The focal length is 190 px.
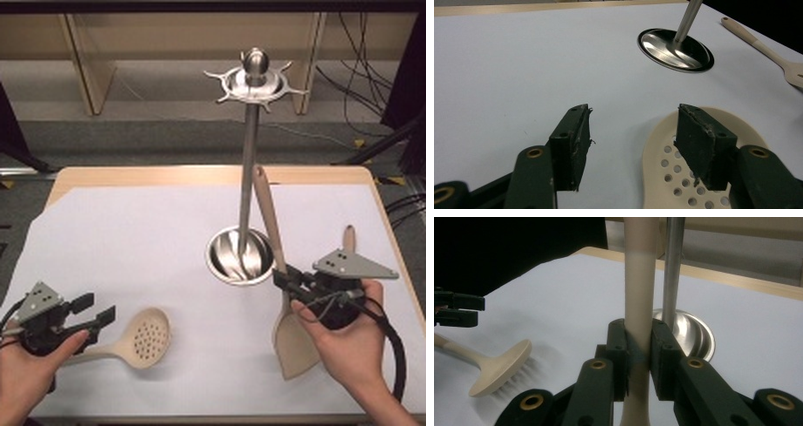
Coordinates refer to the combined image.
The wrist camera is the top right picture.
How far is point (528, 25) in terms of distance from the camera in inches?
12.54

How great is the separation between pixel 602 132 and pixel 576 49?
6.28 inches

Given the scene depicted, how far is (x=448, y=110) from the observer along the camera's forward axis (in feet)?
0.592

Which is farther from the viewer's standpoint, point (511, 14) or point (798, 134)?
point (511, 14)

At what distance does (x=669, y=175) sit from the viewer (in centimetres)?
16.8

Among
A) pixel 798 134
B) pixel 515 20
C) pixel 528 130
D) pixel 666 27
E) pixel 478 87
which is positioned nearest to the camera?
pixel 528 130

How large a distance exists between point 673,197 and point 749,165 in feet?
0.370

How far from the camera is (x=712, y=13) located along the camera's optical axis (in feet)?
1.855

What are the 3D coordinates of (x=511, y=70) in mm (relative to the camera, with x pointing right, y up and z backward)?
(-134, 42, -234)

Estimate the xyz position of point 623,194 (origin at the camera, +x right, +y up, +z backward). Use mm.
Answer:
(4, -76, -159)

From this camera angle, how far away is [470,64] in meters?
0.228

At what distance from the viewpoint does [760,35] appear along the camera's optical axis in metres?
0.474

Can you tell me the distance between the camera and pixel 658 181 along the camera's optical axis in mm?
161

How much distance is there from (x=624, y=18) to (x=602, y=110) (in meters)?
0.276

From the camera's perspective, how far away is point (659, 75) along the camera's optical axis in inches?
11.36

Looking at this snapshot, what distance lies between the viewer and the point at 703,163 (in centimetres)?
7.7

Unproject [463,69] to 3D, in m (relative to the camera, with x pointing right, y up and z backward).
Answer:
(-0.182, 0.042, -0.220)

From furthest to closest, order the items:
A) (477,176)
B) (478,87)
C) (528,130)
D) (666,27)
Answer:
(666,27) → (478,87) → (528,130) → (477,176)

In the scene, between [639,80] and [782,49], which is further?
[782,49]

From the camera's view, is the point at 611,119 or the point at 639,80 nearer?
the point at 611,119

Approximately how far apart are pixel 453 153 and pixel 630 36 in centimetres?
30.6

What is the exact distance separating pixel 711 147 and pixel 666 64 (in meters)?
0.253

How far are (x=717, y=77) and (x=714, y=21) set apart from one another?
0.938ft
